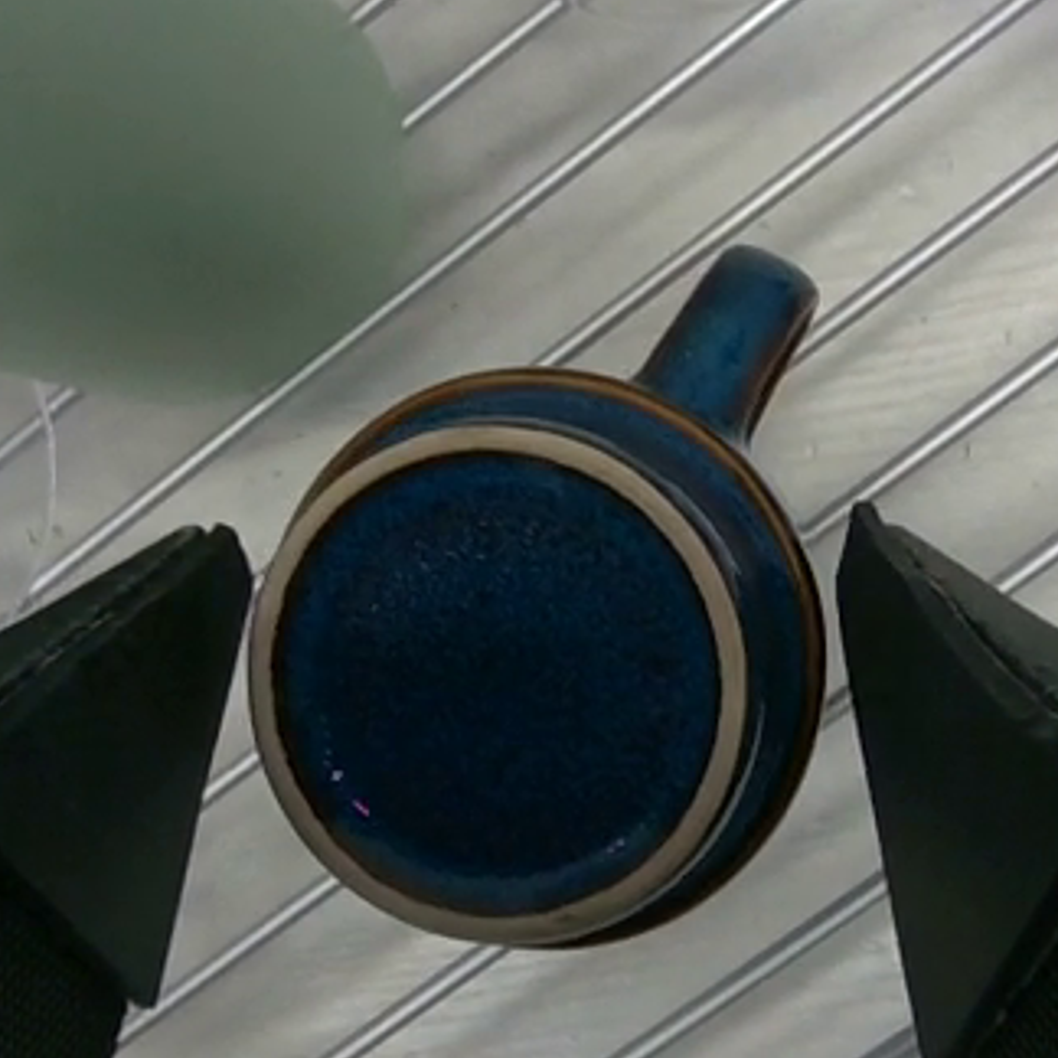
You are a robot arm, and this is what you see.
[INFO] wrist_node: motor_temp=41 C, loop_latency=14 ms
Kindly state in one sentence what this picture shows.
The picture shows an inverted dark blue mug on a wire rack, positioned between two dark gripper fingers, with a blurred green object nearby.
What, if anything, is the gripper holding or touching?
The gripper does not appear to be holding anything, as its fingers are open on either side of the mug.
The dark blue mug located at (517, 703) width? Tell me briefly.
Around 58 mm across.
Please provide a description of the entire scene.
An upside-down dark blue mug with brown edges and an unglazed ring on its base rests on a rack of parallel metal wires above a pale surface. Two dark gripper fingers extend into view from the left and right sides. A blurred, rounded, pale green object occupies the upper left corner.
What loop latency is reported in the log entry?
The reported loop latency is 14 ms.
